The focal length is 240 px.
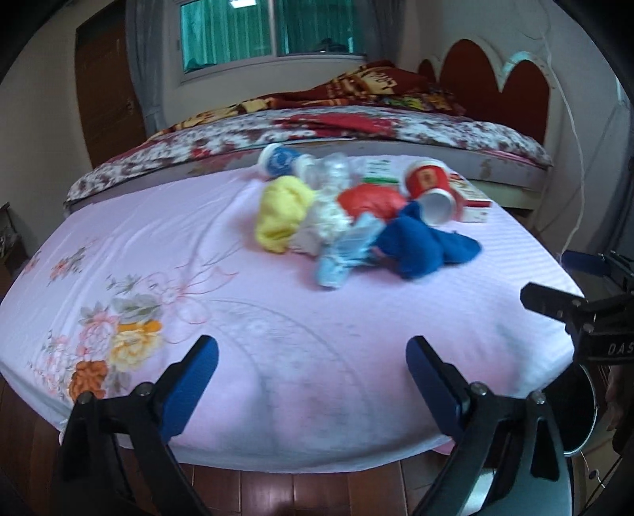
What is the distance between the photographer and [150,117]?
137.7 cm

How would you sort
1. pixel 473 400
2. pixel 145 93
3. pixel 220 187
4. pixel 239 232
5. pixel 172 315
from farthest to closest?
1. pixel 145 93
2. pixel 220 187
3. pixel 239 232
4. pixel 172 315
5. pixel 473 400

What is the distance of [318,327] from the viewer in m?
0.186

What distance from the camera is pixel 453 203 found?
0.815 ft

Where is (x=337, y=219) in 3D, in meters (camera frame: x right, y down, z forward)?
(0.024, -0.044, 0.207)

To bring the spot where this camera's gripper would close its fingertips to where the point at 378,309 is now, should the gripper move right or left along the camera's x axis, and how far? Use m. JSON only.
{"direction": "right", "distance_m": 0.057}

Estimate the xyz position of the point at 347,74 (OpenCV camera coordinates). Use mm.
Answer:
(278, -1438, 1336)

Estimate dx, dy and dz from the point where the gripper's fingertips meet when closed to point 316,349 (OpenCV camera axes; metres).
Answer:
(0.005, 0.022, 0.040)

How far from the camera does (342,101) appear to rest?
3.775 feet

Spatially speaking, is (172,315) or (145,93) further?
(145,93)

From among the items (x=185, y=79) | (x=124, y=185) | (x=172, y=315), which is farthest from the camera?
(x=185, y=79)

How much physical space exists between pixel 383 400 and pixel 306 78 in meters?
2.090

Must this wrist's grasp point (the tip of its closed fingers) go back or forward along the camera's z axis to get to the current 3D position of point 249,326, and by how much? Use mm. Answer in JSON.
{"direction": "forward", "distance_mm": 60}

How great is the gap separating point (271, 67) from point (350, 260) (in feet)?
6.622

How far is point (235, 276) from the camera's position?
0.237m

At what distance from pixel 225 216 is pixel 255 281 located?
15.7cm

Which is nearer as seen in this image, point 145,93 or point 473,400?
point 473,400

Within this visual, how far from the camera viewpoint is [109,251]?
0.298 metres

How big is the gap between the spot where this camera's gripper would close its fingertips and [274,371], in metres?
0.052

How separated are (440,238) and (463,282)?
0.050 m

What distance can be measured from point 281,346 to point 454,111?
5.254 ft

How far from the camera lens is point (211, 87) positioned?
1.438 meters

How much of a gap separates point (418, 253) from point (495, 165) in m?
0.752

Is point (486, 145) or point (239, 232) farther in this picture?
point (486, 145)

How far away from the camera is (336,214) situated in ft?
0.686

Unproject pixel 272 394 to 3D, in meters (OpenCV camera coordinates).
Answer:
(-0.025, 0.082, 0.146)

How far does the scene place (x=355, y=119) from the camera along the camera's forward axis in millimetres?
558
